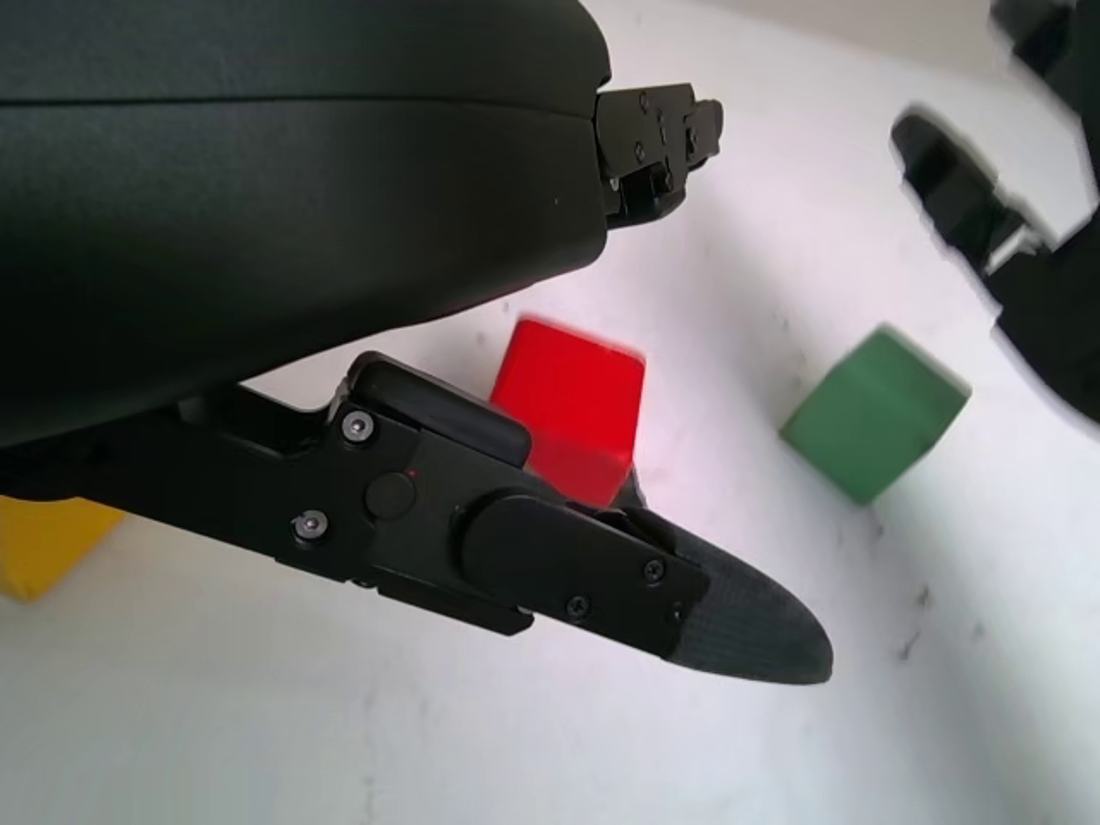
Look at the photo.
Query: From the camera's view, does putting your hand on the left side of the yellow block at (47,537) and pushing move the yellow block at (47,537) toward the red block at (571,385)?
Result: Yes
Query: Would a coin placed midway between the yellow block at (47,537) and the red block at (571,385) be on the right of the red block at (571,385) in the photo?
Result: No
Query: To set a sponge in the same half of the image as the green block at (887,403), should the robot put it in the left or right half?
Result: Right
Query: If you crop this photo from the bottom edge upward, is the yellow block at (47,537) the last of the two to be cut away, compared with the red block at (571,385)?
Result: No
